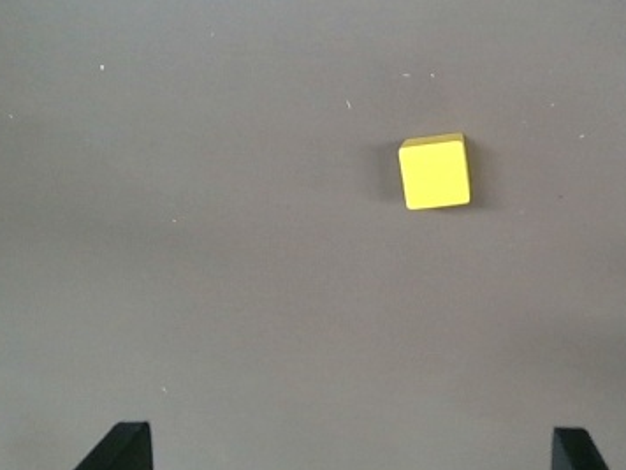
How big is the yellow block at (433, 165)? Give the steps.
Actual size ≈ 5.3 cm
Opposite edges: (430, 138), (438, 206)
Size in the image = √((438 − 430)² + (206 − 138)²) = 68 px
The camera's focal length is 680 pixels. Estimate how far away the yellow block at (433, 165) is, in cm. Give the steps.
Depth = focal length × actual size / size in the image = 680 × 5.3 / 68 = 53.0 cm
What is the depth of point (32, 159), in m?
0.621
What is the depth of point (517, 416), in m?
0.616
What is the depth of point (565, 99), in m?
0.548
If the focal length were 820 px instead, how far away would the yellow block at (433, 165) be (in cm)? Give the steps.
Depth = focal length × actual size / size in the image = 820 × 5.3 / 68 = 63.9 cm
